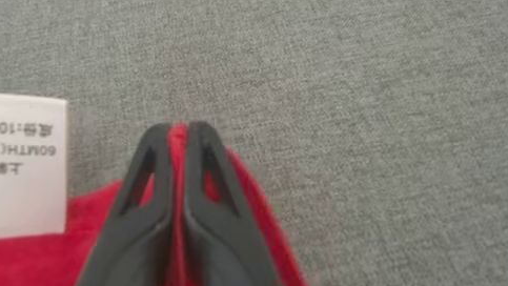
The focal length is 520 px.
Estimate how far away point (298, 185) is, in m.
0.122
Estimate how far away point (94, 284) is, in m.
0.069
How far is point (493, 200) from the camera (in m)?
0.116
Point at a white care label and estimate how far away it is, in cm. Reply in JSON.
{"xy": [3, 168], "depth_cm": 10.2}
